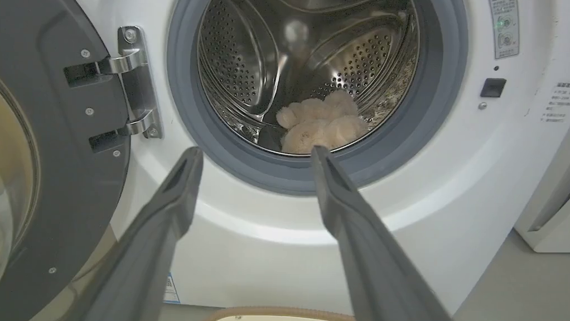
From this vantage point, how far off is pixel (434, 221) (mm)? 404 mm
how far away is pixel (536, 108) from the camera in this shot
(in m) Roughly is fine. 0.31 m
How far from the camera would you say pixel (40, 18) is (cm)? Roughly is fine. 20 cm
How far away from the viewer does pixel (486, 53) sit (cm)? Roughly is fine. 30 cm
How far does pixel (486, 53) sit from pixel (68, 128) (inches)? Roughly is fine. 17 in
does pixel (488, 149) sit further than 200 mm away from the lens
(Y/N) Y
